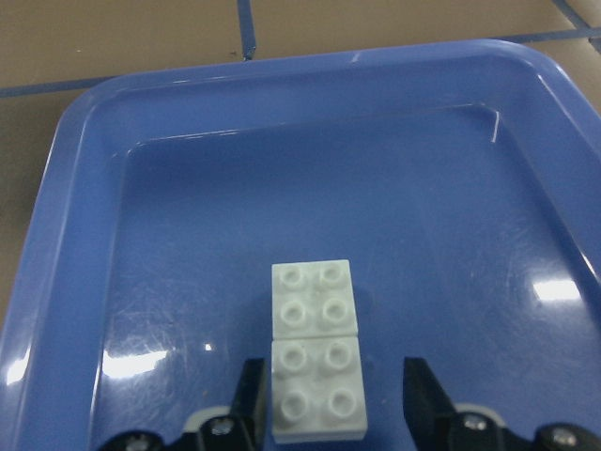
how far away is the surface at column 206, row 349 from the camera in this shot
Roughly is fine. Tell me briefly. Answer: 0.18 meters, roughly.
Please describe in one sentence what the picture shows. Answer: The picture shows two pale, studded toy bricks placed end to end in a blue tray on a tiled surface, with the dark fingers of a gripper at the lower edge.
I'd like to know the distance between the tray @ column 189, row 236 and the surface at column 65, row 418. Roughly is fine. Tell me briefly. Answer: The distance is about 0.09 meters.
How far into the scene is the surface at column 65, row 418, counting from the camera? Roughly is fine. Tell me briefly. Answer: It's 0.16 meters away.
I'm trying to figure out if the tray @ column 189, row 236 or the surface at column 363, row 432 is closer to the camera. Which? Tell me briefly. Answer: I'd say the surface at column 363, row 432.
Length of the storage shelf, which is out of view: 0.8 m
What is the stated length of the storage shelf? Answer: The stated length of the storage shelf is 0.8 m.
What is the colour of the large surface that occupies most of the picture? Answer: The surface is blue.
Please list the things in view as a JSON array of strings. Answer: ["tray", "studded toy bricks", "gripper fingers", "tiled surface"]
